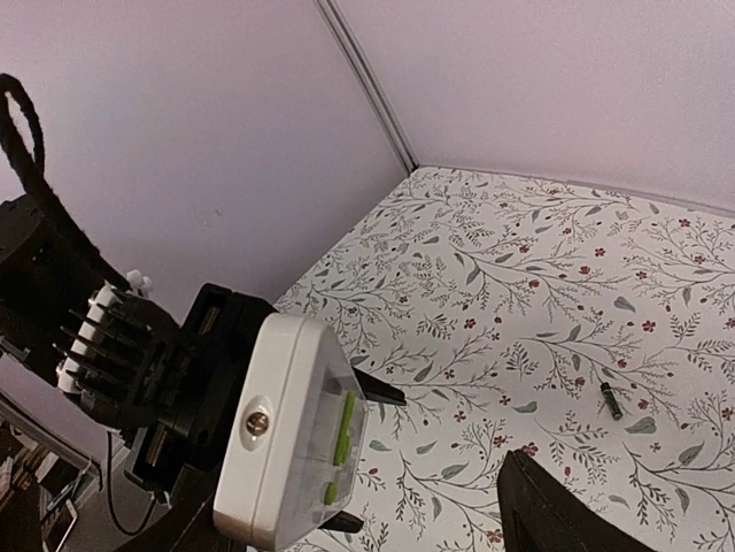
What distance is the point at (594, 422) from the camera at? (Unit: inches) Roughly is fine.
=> 13 in.
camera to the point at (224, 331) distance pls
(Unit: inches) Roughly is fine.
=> 6 in.
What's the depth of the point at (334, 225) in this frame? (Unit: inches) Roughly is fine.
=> 34 in.
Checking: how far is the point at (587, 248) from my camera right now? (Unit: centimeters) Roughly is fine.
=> 50 cm.
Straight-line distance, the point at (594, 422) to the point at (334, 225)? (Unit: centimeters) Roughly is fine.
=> 67 cm.
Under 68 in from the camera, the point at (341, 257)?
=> Yep.
